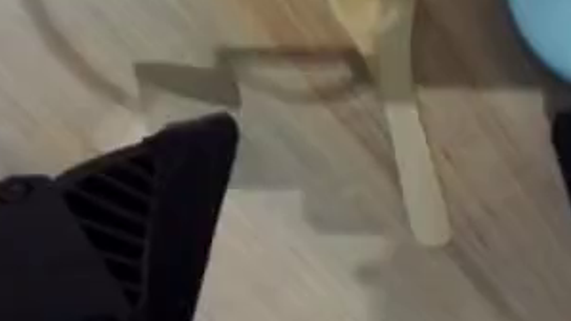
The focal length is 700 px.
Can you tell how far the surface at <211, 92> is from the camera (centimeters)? 21.9
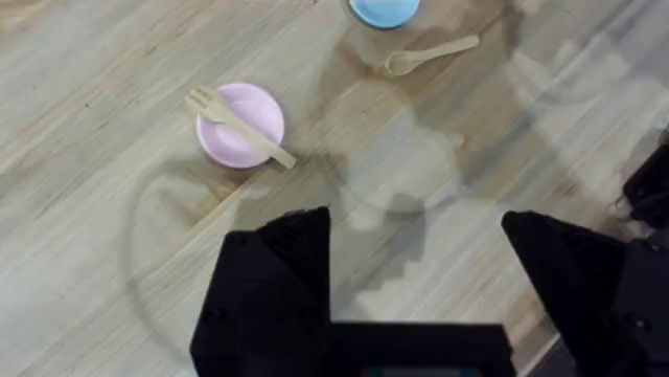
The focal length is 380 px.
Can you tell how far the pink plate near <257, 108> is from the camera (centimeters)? 36.0
